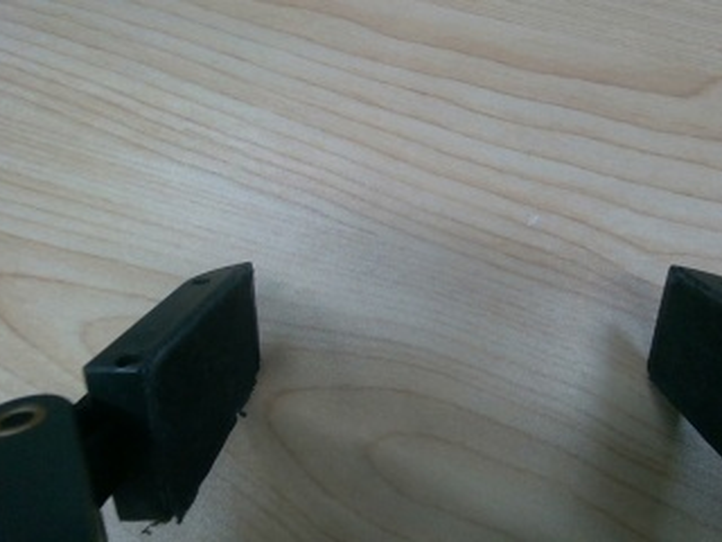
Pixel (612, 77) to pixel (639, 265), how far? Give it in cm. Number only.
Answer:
6.1
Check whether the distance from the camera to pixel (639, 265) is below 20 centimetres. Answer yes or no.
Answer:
yes
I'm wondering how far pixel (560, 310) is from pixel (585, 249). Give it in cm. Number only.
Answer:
1.7
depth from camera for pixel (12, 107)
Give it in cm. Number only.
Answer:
14.8
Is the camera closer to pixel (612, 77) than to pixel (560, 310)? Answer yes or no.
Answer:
no
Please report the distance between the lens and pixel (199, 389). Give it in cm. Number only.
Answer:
7.2
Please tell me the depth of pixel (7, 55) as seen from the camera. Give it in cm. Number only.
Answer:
15.9
